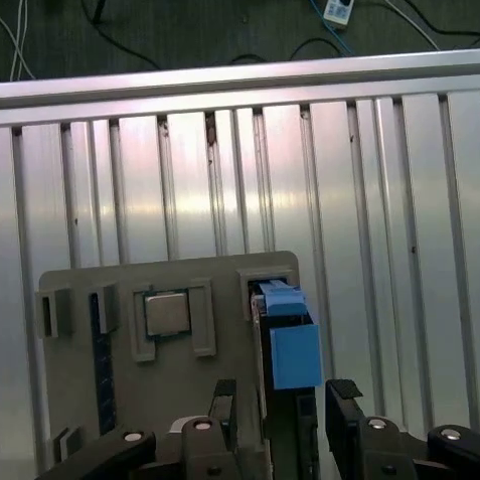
If the square silver chip at column 167, row 314 drifted to the right in the image, would it gain clearance from the disk?
no
Turning the picture a quarter turn counterclockwise, is the disk then below or above the square silver chip at column 167, row 314?
above
